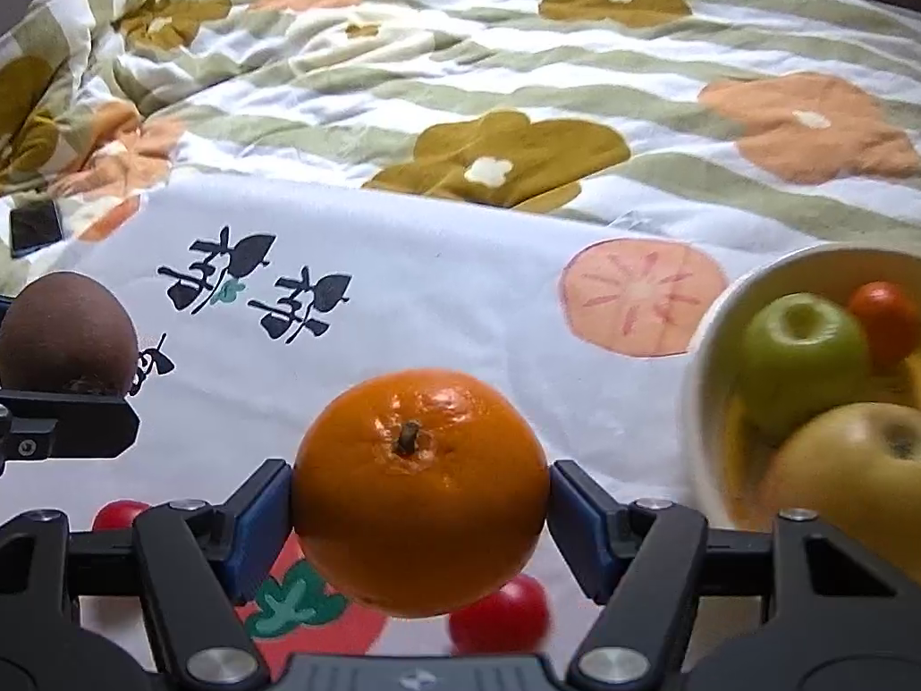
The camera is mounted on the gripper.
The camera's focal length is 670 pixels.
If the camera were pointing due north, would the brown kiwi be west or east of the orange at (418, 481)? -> West.
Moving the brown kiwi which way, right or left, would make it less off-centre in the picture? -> Right.
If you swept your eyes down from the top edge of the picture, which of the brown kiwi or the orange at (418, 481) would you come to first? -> The brown kiwi.
